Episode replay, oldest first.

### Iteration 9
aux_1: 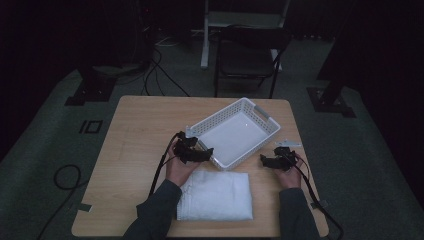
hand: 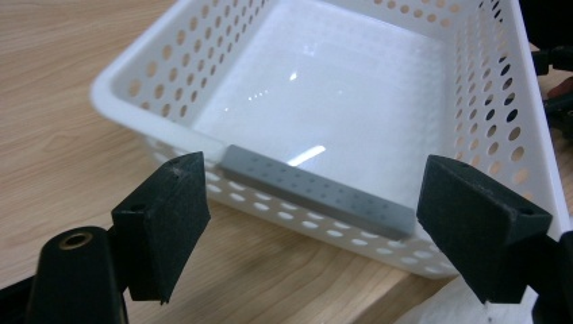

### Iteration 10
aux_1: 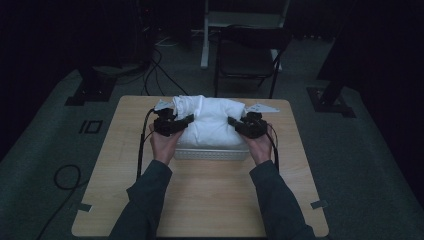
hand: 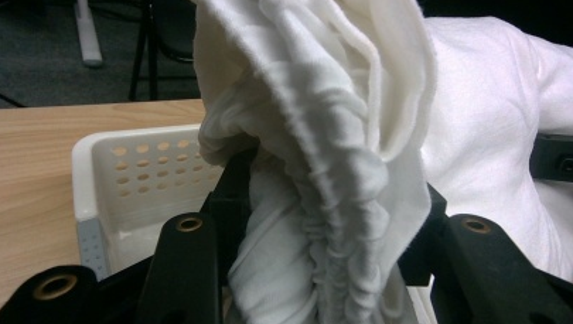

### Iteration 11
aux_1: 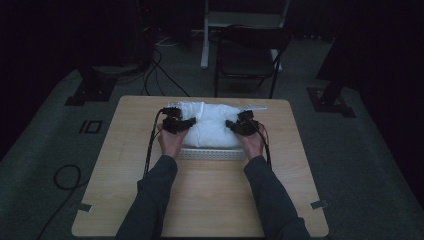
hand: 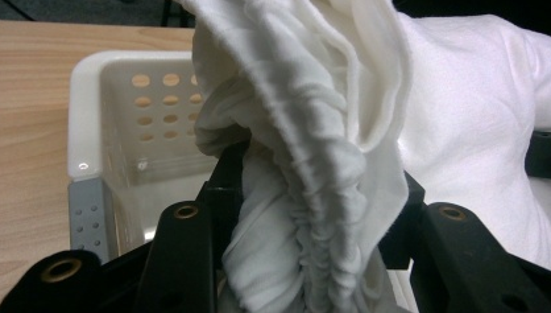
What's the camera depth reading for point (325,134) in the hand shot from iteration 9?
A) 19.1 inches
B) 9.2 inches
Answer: B)
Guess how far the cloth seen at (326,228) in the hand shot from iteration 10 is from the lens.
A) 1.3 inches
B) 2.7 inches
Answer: B)
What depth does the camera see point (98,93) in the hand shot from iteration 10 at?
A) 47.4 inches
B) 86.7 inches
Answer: A)
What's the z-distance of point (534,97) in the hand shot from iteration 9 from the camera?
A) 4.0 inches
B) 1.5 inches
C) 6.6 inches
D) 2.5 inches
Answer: C)
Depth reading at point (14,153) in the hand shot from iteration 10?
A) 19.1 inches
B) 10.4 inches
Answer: B)
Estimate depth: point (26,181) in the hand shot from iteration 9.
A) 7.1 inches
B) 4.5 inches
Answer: A)
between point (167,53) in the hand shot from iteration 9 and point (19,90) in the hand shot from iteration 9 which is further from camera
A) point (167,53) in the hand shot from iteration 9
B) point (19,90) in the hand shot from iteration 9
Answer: B)
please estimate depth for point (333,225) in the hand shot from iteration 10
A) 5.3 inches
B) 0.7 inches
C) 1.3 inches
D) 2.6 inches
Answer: D)
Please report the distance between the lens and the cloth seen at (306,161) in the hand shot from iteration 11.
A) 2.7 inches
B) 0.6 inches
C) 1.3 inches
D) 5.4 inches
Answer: A)
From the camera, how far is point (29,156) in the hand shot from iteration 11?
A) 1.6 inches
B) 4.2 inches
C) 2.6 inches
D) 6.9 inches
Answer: D)
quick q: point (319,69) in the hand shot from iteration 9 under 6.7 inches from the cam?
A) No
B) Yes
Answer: A)
